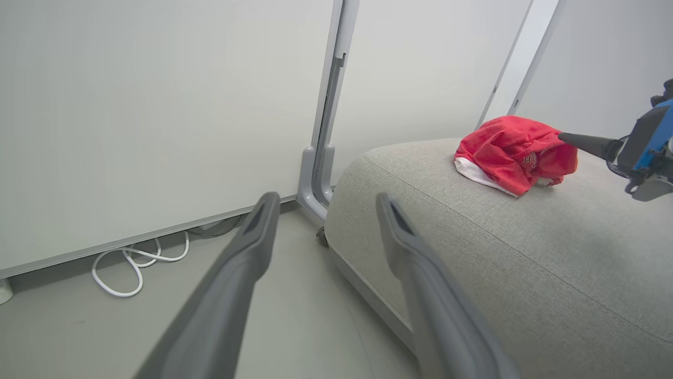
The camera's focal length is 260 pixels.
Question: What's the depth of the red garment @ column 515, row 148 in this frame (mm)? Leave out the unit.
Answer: 397

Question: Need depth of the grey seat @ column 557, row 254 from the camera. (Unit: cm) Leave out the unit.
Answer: 30.1

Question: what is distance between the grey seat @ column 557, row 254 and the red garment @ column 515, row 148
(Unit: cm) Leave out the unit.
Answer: 17.1

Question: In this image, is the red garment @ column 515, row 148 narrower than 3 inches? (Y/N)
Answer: N

